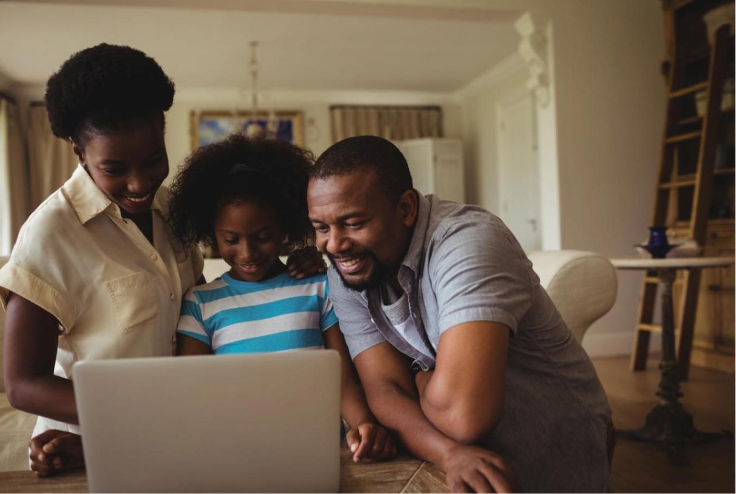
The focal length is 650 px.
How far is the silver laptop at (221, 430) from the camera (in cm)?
70.3
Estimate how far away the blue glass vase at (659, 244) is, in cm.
312.5
